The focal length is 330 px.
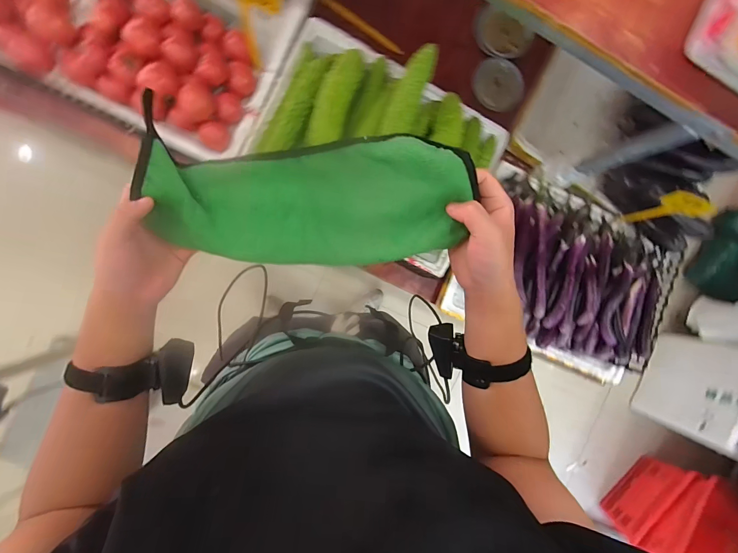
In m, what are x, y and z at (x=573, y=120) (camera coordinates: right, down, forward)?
(0.614, -0.468, 0.983)

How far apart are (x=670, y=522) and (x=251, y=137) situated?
2.276m

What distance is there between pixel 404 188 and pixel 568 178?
2.562 feet

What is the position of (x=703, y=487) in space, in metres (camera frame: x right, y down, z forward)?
(1.475, 0.932, 1.449)

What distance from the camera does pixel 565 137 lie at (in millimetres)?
991

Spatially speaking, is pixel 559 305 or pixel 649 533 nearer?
pixel 559 305

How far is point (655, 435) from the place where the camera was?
5.518 feet

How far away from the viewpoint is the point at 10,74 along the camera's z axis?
746 mm

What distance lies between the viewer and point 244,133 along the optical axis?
0.802 meters

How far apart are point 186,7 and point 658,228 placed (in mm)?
1308

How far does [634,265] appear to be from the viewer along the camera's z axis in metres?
0.879

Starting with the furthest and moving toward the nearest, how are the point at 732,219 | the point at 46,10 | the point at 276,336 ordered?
the point at 732,219 > the point at 46,10 > the point at 276,336

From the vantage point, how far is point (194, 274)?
122.9 cm

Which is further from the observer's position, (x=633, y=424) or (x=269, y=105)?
(x=633, y=424)

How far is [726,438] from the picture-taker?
137.5 centimetres

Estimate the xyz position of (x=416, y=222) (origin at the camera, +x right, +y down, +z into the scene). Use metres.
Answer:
(0.048, -0.054, 0.331)

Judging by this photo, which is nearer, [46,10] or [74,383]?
[74,383]

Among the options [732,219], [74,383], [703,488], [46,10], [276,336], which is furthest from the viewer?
[732,219]

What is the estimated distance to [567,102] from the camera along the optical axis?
96.0 cm

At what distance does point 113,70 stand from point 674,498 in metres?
2.546

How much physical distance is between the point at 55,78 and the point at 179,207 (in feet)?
2.472

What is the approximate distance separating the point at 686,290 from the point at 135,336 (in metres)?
2.184

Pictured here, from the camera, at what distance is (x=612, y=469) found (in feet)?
5.680
